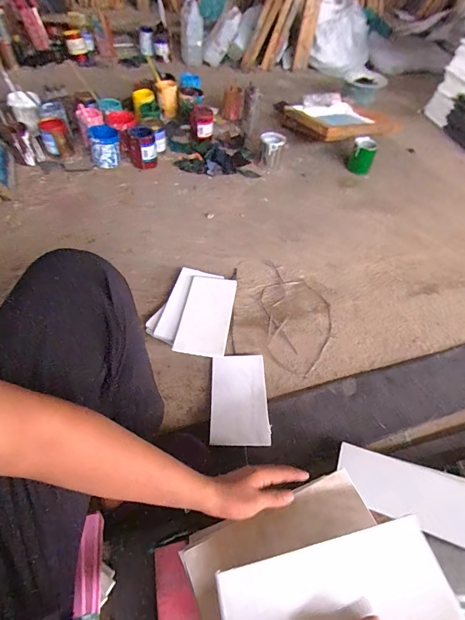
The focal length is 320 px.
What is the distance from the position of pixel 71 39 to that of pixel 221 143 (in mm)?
1278

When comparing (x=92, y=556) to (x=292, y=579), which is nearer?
(x=292, y=579)

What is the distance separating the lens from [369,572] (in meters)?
0.418

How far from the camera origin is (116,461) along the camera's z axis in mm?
399

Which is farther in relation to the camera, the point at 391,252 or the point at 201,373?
the point at 391,252

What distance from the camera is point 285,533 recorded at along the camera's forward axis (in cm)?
48.5

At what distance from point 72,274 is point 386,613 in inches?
24.33

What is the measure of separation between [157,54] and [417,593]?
8.629 ft

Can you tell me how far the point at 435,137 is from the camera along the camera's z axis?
1.671 m

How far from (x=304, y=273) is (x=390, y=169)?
0.865 meters

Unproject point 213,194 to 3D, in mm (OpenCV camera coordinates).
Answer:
(-77, -478, 1335)

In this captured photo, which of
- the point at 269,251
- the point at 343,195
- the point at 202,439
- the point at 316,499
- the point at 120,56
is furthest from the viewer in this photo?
the point at 120,56

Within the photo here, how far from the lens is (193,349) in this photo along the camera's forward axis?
0.864 m

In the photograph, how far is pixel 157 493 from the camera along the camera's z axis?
17.03 inches

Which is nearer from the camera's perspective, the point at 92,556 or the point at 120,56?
the point at 92,556

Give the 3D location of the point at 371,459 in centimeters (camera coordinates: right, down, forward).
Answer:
(30.4, 32.7, 70.7)

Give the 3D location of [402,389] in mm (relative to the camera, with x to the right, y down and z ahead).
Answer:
(458, 213, 870)

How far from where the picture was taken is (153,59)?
6.864ft

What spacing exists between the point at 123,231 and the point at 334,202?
83.0cm

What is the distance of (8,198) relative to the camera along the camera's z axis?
1.158 metres

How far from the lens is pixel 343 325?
991 mm

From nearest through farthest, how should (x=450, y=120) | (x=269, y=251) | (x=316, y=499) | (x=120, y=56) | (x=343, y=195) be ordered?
(x=316, y=499) → (x=269, y=251) → (x=343, y=195) → (x=450, y=120) → (x=120, y=56)

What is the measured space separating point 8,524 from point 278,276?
912 millimetres
